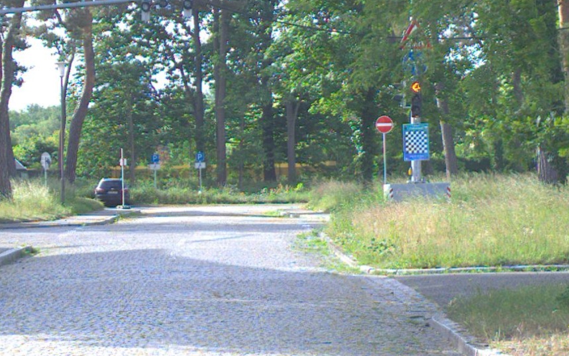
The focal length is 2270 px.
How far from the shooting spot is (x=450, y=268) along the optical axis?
3399 cm

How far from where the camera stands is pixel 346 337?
21.1 m

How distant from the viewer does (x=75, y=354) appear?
63.2 feet

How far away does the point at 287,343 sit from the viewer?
20106 mm

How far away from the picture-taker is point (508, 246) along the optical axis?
34672mm

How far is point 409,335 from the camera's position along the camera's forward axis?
859 inches

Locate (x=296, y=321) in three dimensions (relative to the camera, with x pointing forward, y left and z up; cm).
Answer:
(2345, -12, -147)

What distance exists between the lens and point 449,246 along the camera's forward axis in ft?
115

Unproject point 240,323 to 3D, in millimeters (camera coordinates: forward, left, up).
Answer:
(22822, 442, -1458)

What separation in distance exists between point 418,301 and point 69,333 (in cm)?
712

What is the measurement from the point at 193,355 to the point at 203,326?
3.44 metres

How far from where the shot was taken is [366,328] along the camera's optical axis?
22.7 meters

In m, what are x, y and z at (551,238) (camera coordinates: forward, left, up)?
(34.68, -4.07, -0.92)

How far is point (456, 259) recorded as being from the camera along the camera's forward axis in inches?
1350

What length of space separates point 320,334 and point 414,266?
13404 mm
